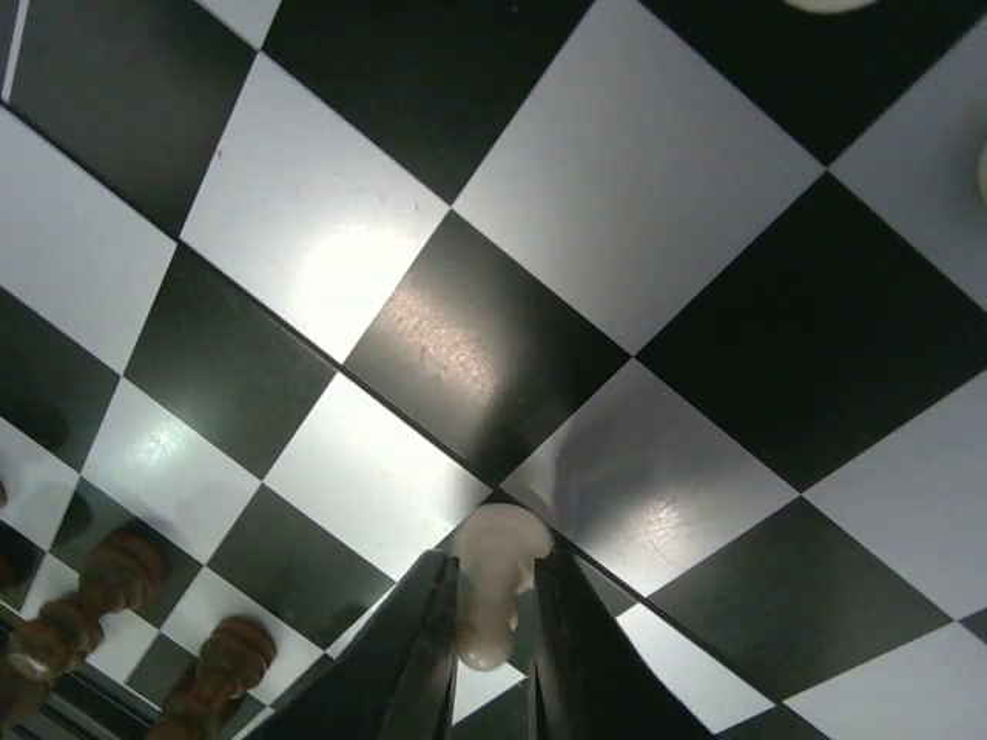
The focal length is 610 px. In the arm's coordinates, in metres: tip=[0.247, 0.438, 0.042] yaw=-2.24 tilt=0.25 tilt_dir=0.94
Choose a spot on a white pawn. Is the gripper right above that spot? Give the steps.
White pawn: at (498, 543)
Spot straight below the gripper: (500, 583)
Gap right in the image ≈ -0.002 m
Gap up in the image ≈ 0.005 m
Image right, in the arm's axes = (cos(yaw), sin(yaw)) = (cos(-2.24), sin(-2.24)) = (-0.620, -0.784)
Image up, in the arm's axes = (-sin(yaw), cos(yaw)) = (0.784, -0.620)
Move = gap right · image right + gap up · image up = -0.002 · (-0.620, -0.784) + 0.005 · (0.784, -0.620) = (0.005, -0.002) m
Goal = tip + move = (0.247, 0.438) + (0.005, -0.002) = (0.252, 0.436) m
Length of the move = √(0.005² + (-0.002)²) = 0.005 m
Lined up (within 0.02 m)? 0.005 < 0.02, so yes
